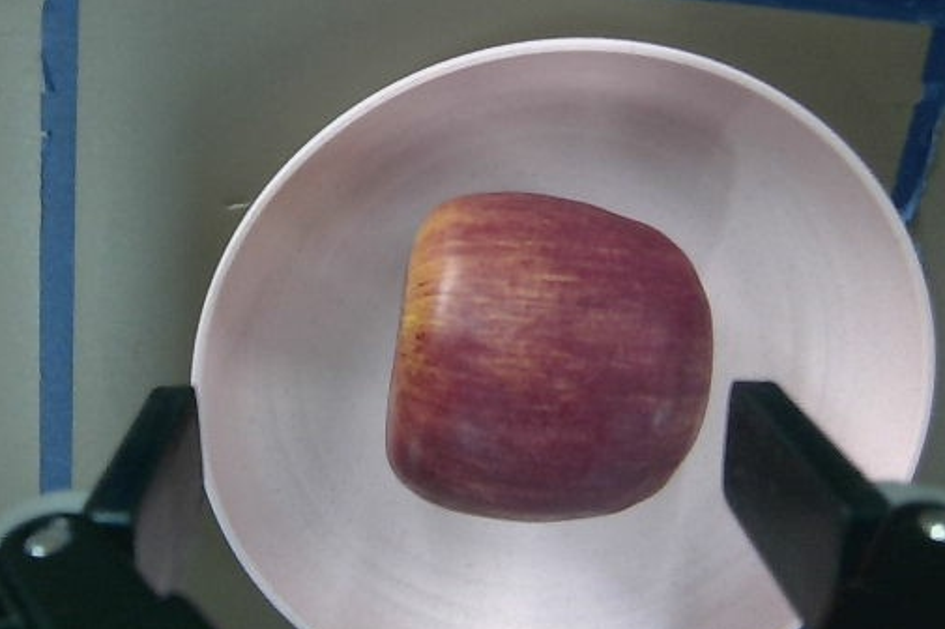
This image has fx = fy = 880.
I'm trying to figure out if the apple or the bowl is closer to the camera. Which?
The apple is closer.
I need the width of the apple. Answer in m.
The apple: about 0.065m.
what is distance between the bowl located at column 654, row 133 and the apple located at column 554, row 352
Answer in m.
It comes to 0.082m.
